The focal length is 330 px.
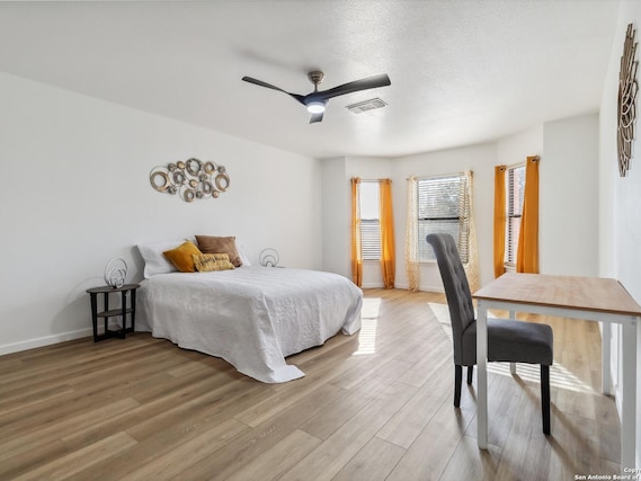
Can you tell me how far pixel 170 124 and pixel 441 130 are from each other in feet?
11.6

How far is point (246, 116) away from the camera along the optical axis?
3.96 meters

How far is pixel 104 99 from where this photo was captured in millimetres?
3452

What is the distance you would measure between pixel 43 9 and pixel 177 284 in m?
2.23

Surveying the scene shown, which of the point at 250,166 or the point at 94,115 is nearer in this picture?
the point at 94,115

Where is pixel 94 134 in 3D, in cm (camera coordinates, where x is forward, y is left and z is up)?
(341, 238, 111)

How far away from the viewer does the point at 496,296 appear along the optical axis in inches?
62.7

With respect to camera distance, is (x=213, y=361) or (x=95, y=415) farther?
(x=213, y=361)

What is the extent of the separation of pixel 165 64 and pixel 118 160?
1.42 m

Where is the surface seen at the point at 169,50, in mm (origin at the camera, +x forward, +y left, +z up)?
(2490, 1152, 1452)

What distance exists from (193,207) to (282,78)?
7.15ft

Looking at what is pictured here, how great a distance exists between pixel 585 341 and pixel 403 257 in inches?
128

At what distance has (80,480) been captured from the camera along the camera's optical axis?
1408 mm

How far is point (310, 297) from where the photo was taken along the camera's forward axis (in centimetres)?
299

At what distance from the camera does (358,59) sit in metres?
2.62

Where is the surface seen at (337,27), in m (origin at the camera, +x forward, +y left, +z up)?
(2.23, -0.11, 1.43)

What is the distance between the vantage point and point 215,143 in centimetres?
456

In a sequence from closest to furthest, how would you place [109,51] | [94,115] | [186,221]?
1. [109,51]
2. [94,115]
3. [186,221]

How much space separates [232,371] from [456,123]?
391cm

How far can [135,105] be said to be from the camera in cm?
361

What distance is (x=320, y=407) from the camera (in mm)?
2042

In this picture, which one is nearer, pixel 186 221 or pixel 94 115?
pixel 94 115

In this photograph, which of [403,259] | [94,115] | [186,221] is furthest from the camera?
[403,259]
